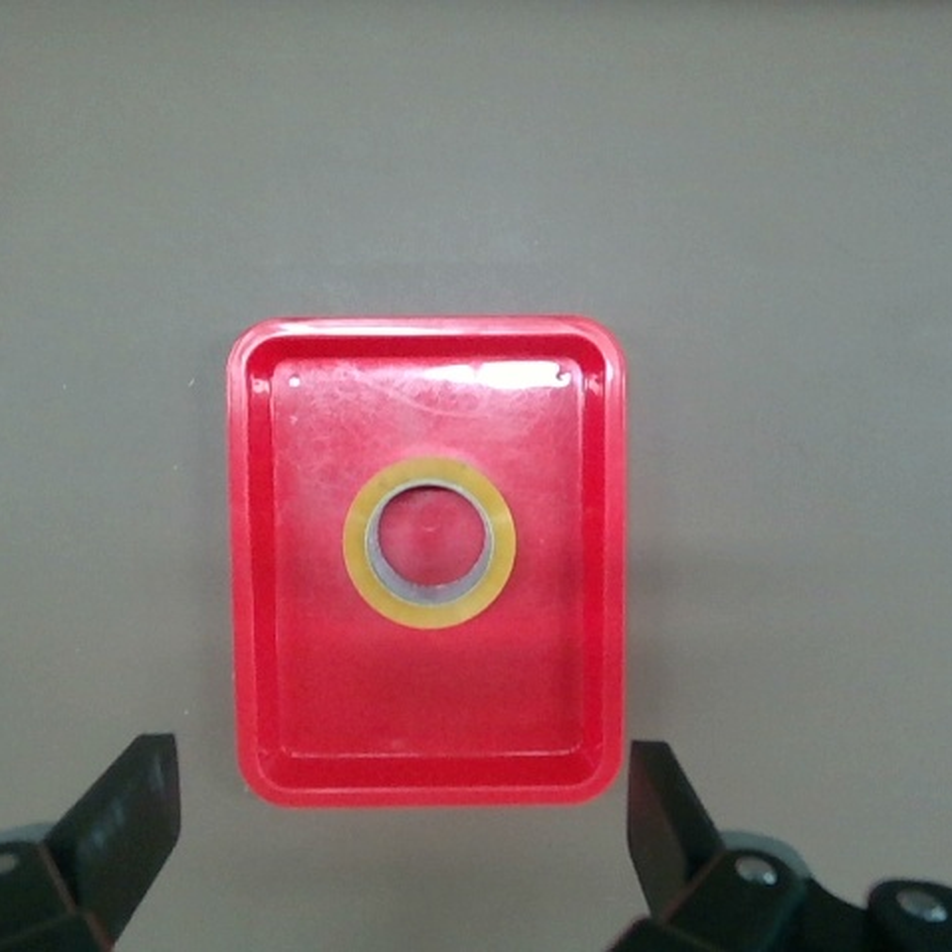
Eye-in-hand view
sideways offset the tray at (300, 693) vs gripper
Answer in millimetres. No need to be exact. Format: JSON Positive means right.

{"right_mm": -101}

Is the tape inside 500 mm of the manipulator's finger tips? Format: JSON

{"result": true}

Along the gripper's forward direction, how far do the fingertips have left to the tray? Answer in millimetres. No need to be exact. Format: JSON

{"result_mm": 374}

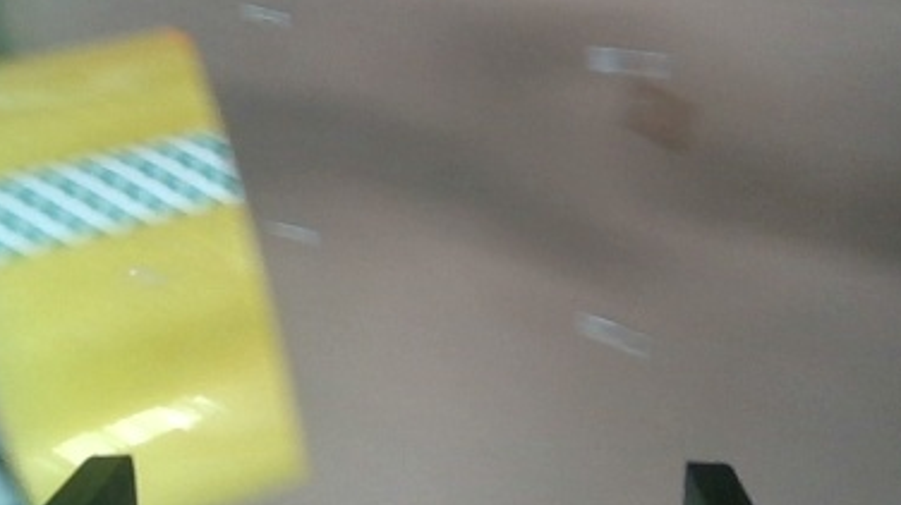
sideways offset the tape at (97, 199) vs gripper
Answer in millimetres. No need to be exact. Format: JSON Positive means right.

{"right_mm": -86}

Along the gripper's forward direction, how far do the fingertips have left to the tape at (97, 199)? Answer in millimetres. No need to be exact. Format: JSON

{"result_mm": 77}

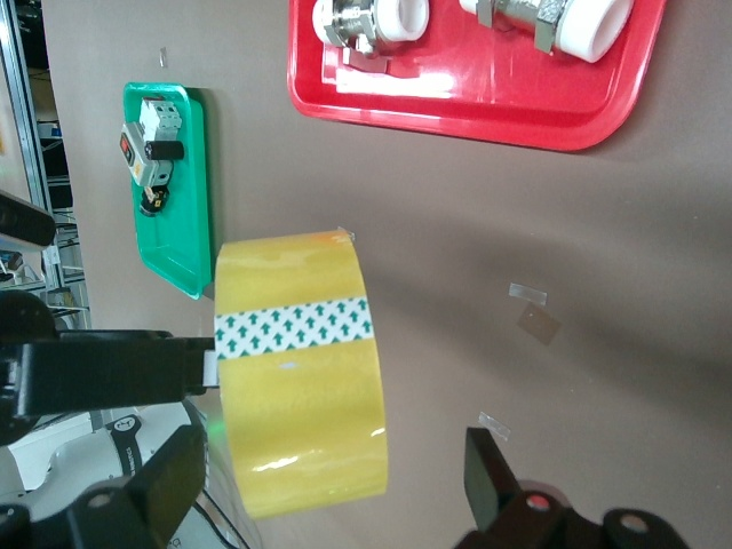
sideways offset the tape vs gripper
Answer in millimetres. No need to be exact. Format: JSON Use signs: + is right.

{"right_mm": -16}

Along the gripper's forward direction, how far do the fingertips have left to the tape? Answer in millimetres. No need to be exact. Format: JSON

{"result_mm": 23}

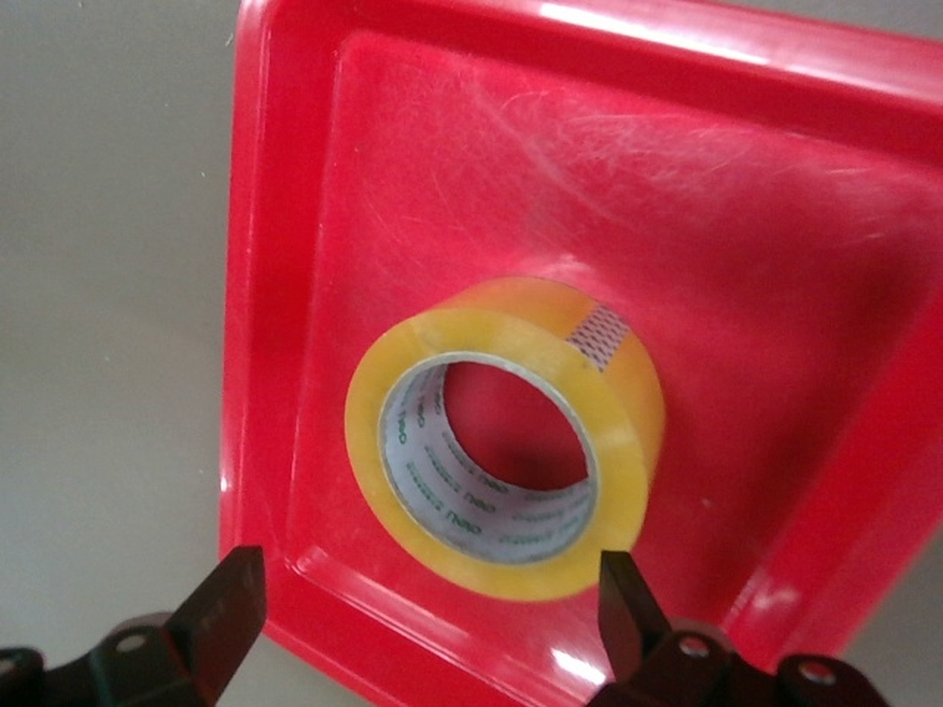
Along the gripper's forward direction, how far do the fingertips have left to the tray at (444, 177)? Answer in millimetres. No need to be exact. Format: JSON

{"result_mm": 69}

